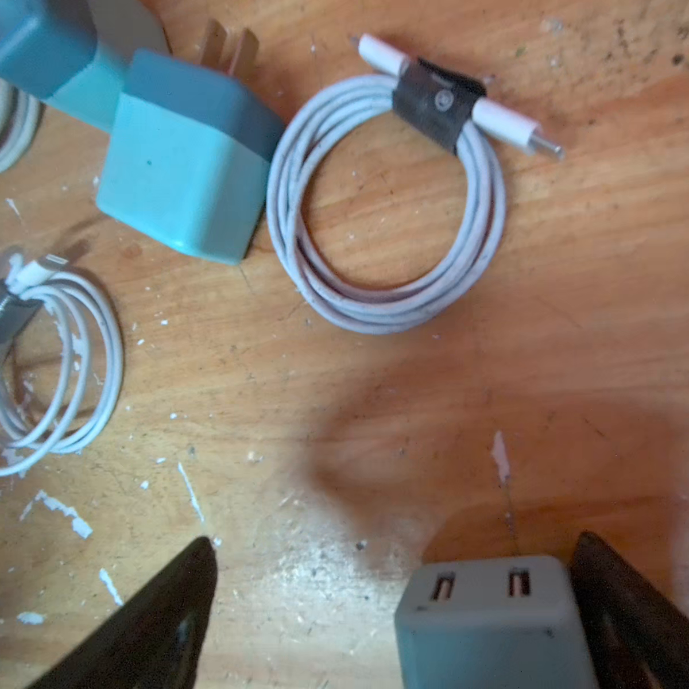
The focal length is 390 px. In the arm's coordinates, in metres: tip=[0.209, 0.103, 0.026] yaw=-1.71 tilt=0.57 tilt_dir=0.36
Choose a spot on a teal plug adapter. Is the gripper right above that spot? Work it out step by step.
Teal plug adapter: pixel (196, 132)
Where the gripper would land: (416, 526)
Error right in the image ≈ -0.053 m
Error up in the image ≈ 0.101 m
Image right, in the arm's axes = (cos(yaw), sin(yaw)) = (cos(-1.71), sin(-1.71)) = (-0.139, -0.990)
Image up, in the arm's axes = (-sin(yaw), cos(yaw)) = (0.990, -0.139)
Move = error right * image right + error up * image up = -0.053 * (-0.139, -0.990) + 0.101 * (0.990, -0.139) = (0.107, 0.038) m
New position = tip + move = (0.209, 0.103) + (0.107, 0.038) = (0.316, 0.141) m
Length of the move = sqrt(0.107^2 + 0.038^2) = 0.114 m
Lined up (within 0.02 m)? 0.114 >= 0.02, so no
